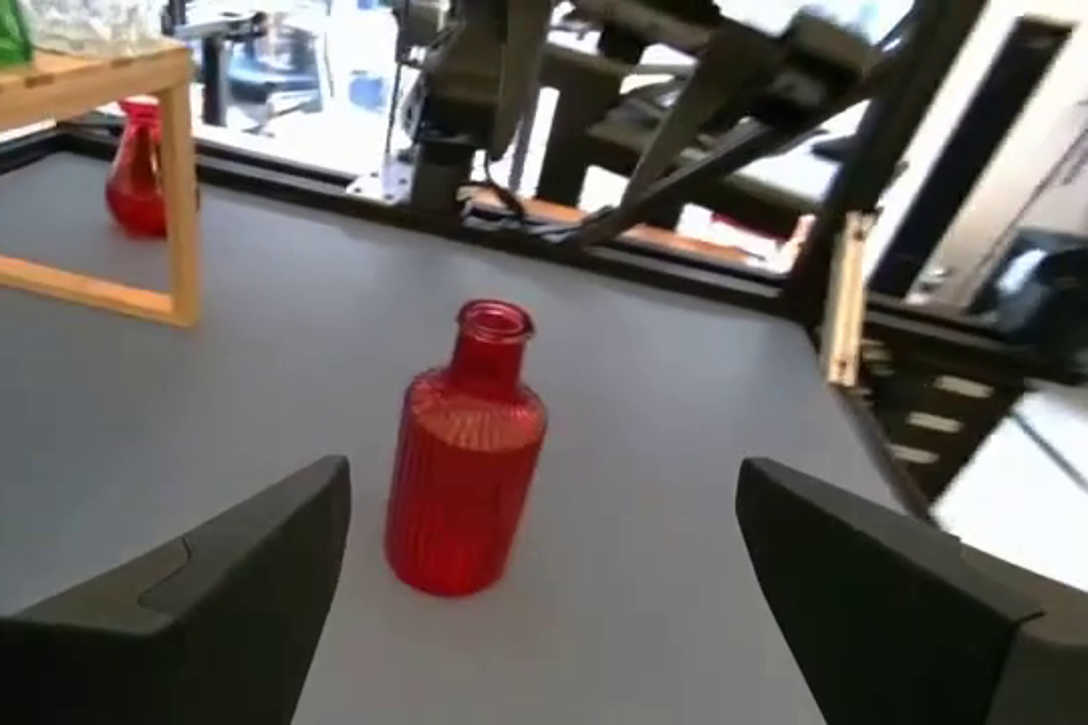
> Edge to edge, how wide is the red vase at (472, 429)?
55 mm
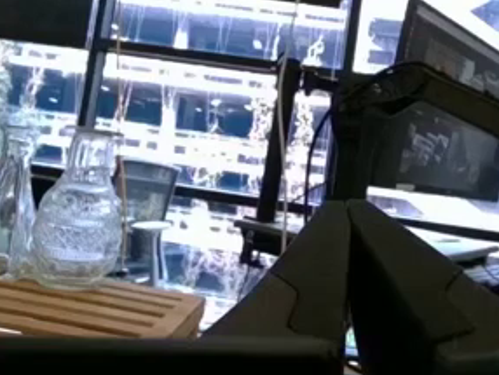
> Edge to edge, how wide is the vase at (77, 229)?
65 mm
